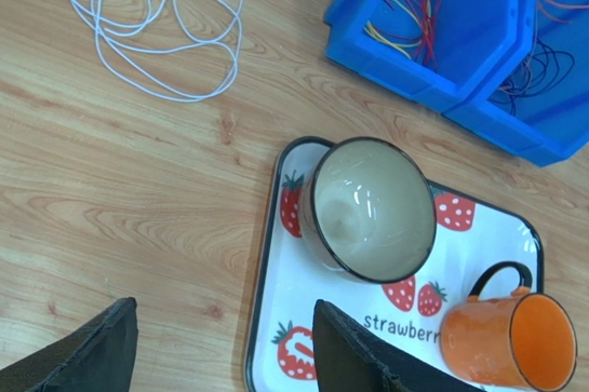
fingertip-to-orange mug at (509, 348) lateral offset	right 24cm
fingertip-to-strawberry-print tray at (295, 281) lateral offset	right 6cm
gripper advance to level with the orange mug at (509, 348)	11cm
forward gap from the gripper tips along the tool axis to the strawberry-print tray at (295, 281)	17cm
